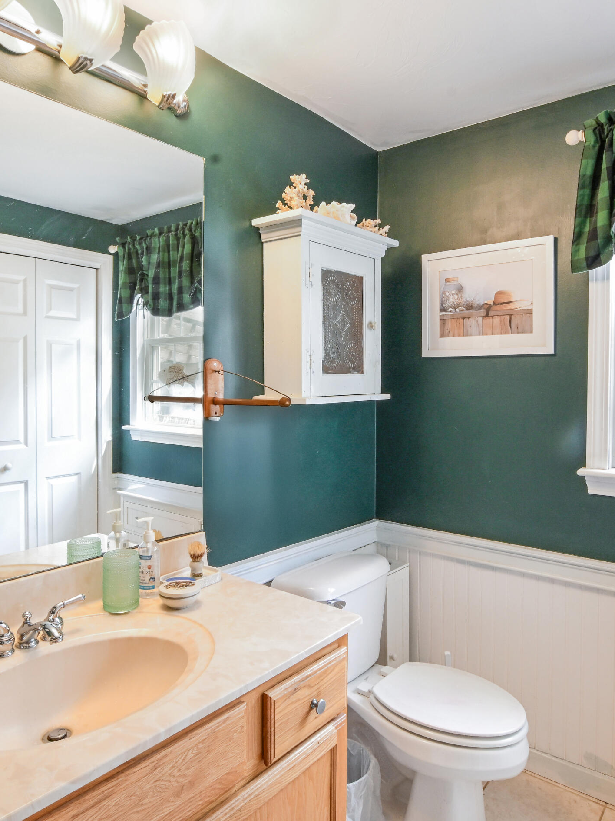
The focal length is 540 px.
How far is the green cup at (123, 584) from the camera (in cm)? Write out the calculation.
Endpoints: (120, 547), (120, 613)
Physical size ≈ 16.3 cm
Size in pixels = 613 - 547 = 66 px
Distance from the camera = focal length · physical size / size in pixels = 540 · 16.3 / 66 = 133.4 cm
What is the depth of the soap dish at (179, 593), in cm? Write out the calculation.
Endpoints: (157, 591), (200, 591)
Physical size ≈ 10.6 cm
Size in pixels = 200 - 157 = 43 px
Distance from the camera = focal length · physical size / size in pixels = 540 · 10.6 / 43 = 133.1 cm
